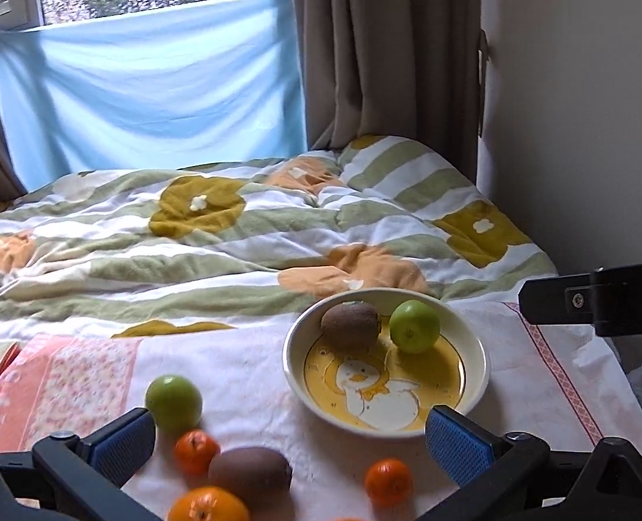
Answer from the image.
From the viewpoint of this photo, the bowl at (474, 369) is 40.2 centimeters away.
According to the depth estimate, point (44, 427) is 36.1 centimeters from the camera.
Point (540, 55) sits 104.3 centimeters from the camera.
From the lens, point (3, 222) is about 110.6 centimeters away.
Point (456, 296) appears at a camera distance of 81.1 centimeters.
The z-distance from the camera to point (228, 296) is 80.8 centimeters.
